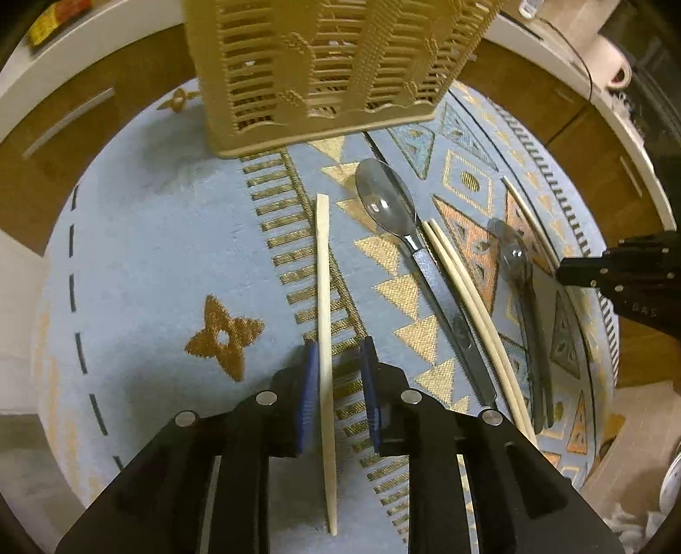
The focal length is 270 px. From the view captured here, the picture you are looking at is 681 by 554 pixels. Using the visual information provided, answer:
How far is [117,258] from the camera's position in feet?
0.404

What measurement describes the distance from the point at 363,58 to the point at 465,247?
0.135 m

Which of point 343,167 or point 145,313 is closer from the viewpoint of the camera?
point 145,313

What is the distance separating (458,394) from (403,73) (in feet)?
0.665

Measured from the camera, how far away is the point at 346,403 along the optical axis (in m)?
0.125

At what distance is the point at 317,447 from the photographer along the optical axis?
0.116m

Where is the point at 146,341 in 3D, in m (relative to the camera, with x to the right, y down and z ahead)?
(-0.107, 0.035, 0.115)

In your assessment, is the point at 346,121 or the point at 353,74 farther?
the point at 346,121

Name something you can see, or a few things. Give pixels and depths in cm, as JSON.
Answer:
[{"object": "spoon", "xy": [386, 203], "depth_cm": 16.0}, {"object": "basket", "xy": [323, 73], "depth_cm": 11.6}, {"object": "mat", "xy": [158, 237], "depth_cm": 13.2}]

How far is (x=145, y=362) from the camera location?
112 mm

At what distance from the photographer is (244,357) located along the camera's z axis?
0.406ft

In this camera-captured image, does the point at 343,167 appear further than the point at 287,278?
Yes

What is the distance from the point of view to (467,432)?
0.063 metres

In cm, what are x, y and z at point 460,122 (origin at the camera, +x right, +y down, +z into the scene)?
(11.3, -14.6, 20.4)

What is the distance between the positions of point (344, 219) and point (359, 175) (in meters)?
0.034

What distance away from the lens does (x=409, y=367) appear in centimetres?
13.6

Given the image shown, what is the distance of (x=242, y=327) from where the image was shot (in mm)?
128

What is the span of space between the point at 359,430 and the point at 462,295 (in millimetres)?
98
